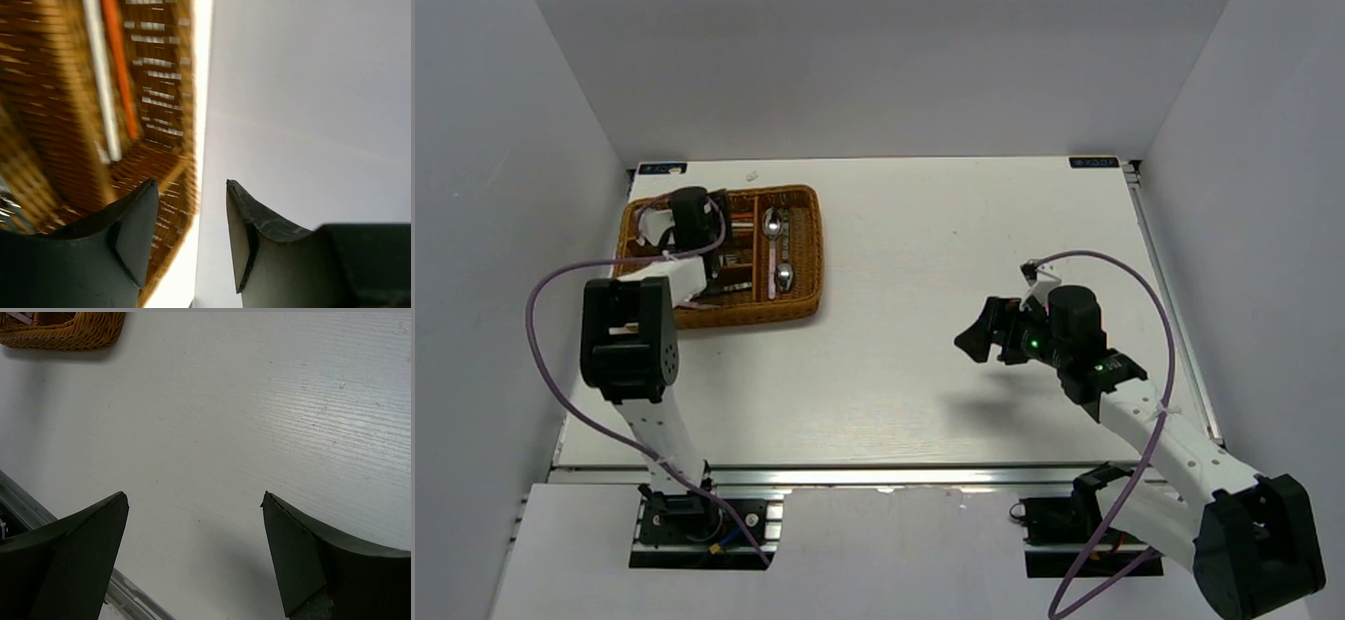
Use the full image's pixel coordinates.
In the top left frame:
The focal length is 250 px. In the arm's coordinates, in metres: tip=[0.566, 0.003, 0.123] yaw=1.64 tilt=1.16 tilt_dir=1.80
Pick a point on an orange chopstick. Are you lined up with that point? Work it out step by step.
Orange chopstick: pixel (123, 81)
Going straight down, the gripper lands at: (71, 143)
Offset right in the image ~ 0.059 m
Offset up in the image ~ 0.022 m
Image right, in the arm's axes = (cos(yaw), sin(yaw)) = (cos(1.64), sin(1.64)) = (-0.069, 0.998)
Image up, in the arm's axes = (-sin(yaw), cos(yaw)) = (-0.998, -0.069)
Move = offset right * image right + offset up * image up = 0.059 * (-0.069, 0.998) + 0.022 * (-0.998, -0.069) = (-0.026, 0.057) m
Goal = tip + move = (0.566, 0.003) + (-0.026, 0.057) = (0.540, 0.060) m
Distance to move = sqrt((-0.026)**2 + 0.057**2) = 0.063 m
Lined up (within 0.02 m)? 0.063 >= 0.02, so no
